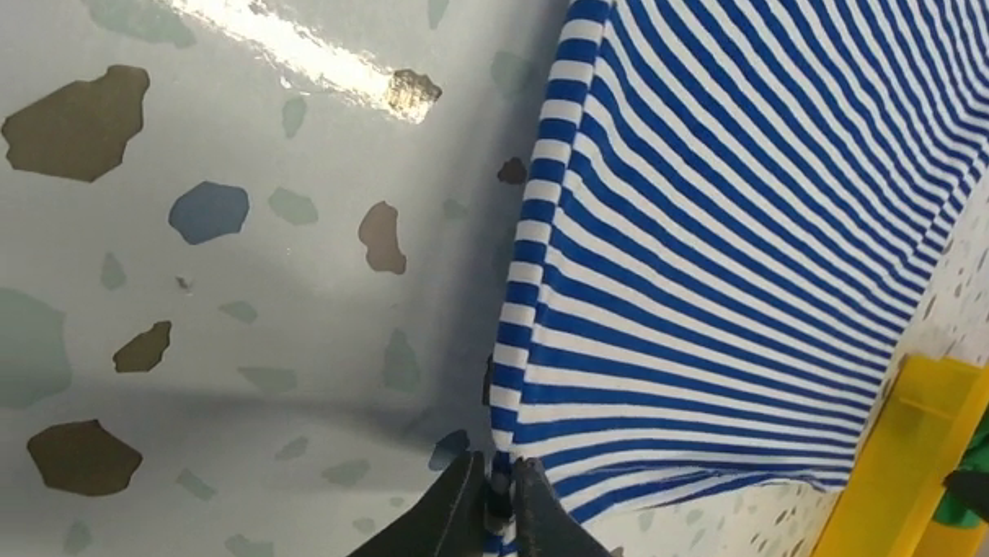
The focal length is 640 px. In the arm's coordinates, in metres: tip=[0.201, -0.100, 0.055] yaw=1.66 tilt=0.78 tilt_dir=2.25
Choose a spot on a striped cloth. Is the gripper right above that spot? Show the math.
Striped cloth: at (771, 133)
Where the gripper would land: (401, 392)
Error right in the image ≈ 0.157 m
Error up in the image ≈ 0.061 m
Image right, in the arm's axes = (cos(yaw), sin(yaw)) = (cos(1.66), sin(1.66)) = (-0.089, 0.996)
Image up, in the arm's axes = (-sin(yaw), cos(yaw)) = (-0.996, -0.089)
Move = error right * image right + error up * image up = 0.157 * (-0.089, 0.996) + 0.061 * (-0.996, -0.089) = (-0.075, 0.151) m
New position = tip + move = (0.201, -0.100) + (-0.075, 0.151) = (0.126, 0.051) m
Distance to move = sqrt((-0.075)^2 + 0.151^2) = 0.169 m
Lined up (within 0.02 m)? 0.169 >= 0.02, so no
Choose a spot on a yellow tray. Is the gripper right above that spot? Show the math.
Yellow tray: at (883, 548)
Where the gripper would land: (401, 392)
Error right in the image ≈ 0.360 m
Error up in the image ≈ -0.238 m
Image right, in the arm's axes = (cos(yaw), sin(yaw)) = (cos(1.66), sin(1.66)) = (-0.089, 0.996)
Image up, in the arm's axes = (-sin(yaw), cos(yaw)) = (-0.996, -0.089)
Move = error right * image right + error up * image up = 0.360 * (-0.089, 0.996) + (-0.238) * (-0.996, -0.089) = (0.205, 0.380) m
New position = tip + move = (0.201, -0.100) + (0.205, 0.380) = (0.406, 0.280) m
Distance to move = sqrt(0.205^2 + 0.380^2) = 0.432 m
Lined up (within 0.02 m)? 0.432 >= 0.02, so no
